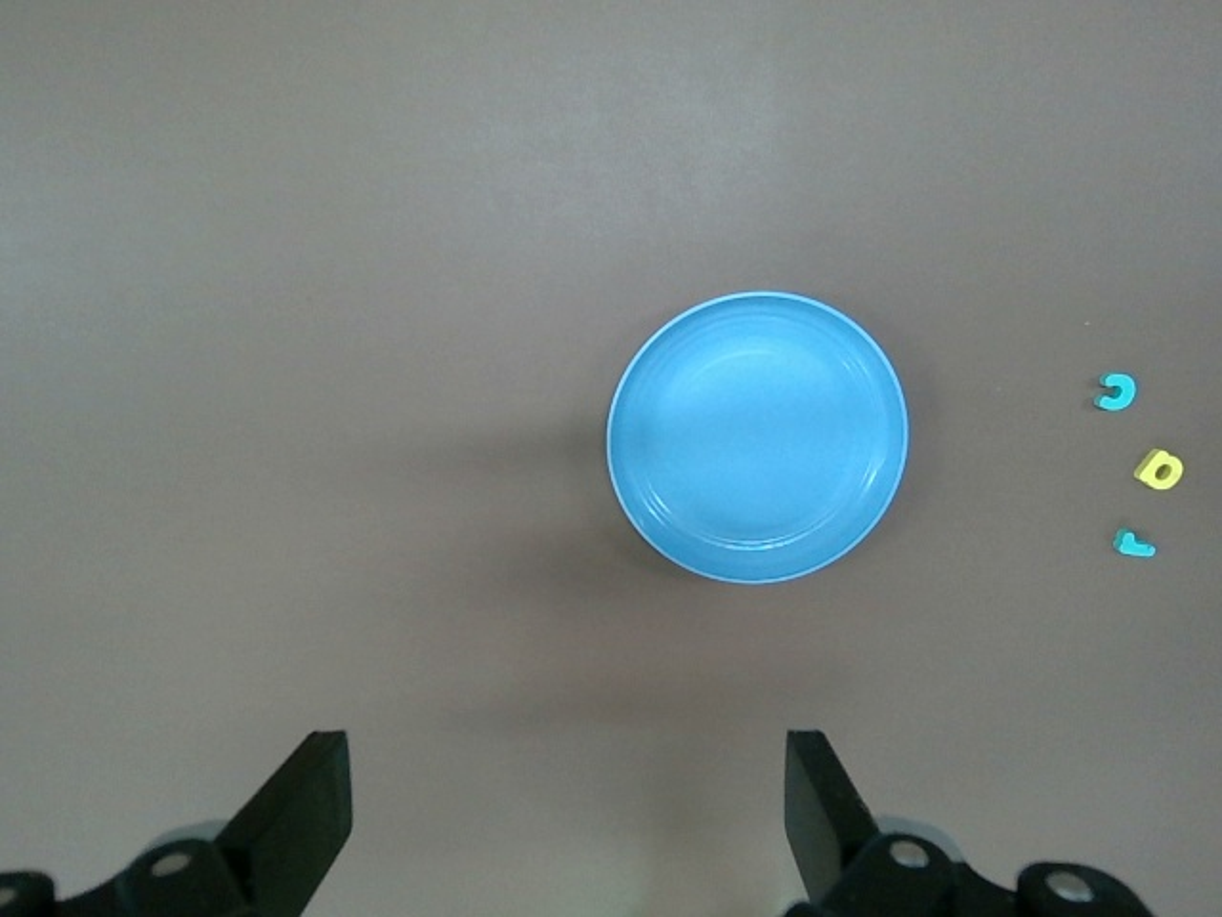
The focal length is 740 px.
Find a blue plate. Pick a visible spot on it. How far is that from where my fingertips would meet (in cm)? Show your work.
Where the fingertips would meet: at (570, 746), depth: about 16.4 cm
Blue plate: at (757, 425), depth: about 50.4 cm
Ahead = object depth - fingertip depth = 50.4 - 16.4 = 34.0 cm
Right of the fingertips: about 10.5 cm
Down from the fingertips: about -9.1 cm
Distance = sqrt(ahead^2 + right^2 + down^2) = sqrt(34.0^2 + 10.5^2 + (-9.1)^2) = 36.7 cm
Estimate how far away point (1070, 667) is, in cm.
54.6
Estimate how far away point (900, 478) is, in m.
0.485
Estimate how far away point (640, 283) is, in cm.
48.6
